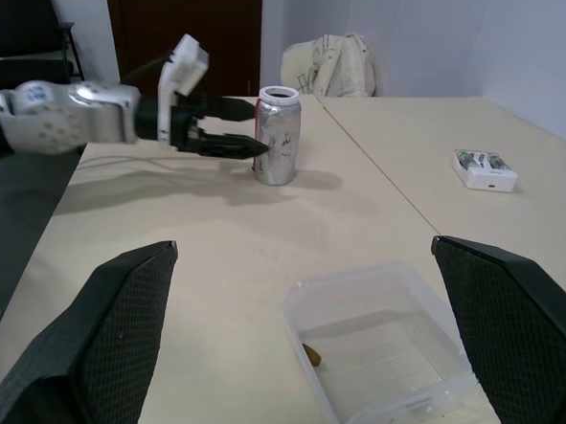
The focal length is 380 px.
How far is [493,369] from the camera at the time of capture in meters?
0.077

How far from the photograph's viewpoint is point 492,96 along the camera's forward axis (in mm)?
860

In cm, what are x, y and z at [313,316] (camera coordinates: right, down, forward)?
(2.5, 8.7, 31.3)

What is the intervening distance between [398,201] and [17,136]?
431 mm

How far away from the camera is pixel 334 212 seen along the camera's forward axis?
17.49 inches

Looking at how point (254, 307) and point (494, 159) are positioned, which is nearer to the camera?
point (254, 307)

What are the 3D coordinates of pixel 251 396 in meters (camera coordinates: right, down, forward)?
(-0.022, 0.125, 0.251)

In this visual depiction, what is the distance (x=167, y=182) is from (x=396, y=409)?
35.9 centimetres

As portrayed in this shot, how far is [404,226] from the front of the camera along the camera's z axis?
43.3 centimetres

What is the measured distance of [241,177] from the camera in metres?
0.494

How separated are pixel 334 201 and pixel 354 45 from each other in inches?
39.40

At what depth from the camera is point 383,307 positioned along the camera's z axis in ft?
1.067

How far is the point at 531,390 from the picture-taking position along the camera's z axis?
67 mm

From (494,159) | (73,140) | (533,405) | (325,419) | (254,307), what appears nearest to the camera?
(533,405)

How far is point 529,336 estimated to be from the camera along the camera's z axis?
6.7 cm

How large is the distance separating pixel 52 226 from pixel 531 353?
424 mm

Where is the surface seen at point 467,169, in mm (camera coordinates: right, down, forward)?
(250, -57, 512)

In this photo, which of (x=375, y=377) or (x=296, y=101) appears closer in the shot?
(x=375, y=377)

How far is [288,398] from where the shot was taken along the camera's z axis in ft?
0.829

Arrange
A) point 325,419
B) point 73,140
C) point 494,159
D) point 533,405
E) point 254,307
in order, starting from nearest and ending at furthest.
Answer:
point 533,405, point 325,419, point 254,307, point 73,140, point 494,159

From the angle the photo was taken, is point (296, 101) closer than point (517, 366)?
No

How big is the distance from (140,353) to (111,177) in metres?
0.441

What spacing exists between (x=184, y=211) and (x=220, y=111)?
0.139 meters
